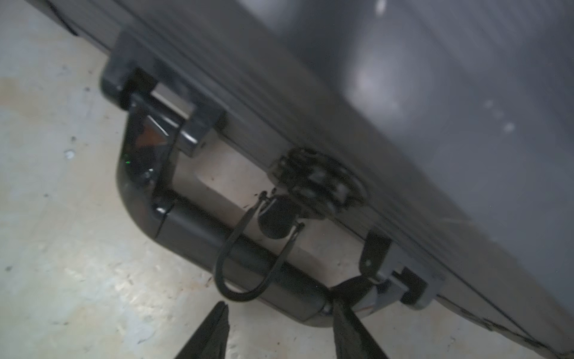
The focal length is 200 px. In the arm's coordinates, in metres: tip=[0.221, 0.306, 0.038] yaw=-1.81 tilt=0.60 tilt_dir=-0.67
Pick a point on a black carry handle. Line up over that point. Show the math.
Black carry handle: at (198, 230)
Where the gripper would land: (283, 297)
Gap right in the image ≈ -0.040 m
Gap up in the image ≈ 0.032 m
Image right, in the arm's axes = (cos(yaw), sin(yaw)) = (cos(-1.81), sin(-1.81)) = (-0.237, -0.972)
Image up, in the arm's axes = (-sin(yaw), cos(yaw)) = (0.972, -0.237)
Move = gap right × image right + gap up × image up = -0.040 × (-0.237, -0.972) + 0.032 × (0.972, -0.237) = (0.041, 0.031) m
Target = tip + move = (0.221, 0.306) + (0.041, 0.031) = (0.262, 0.337) m
Length of the move = √(0.041² + 0.031²) = 0.051 m
Lined up already (within 0.02 m)? 0.051 ≥ 0.02, so no
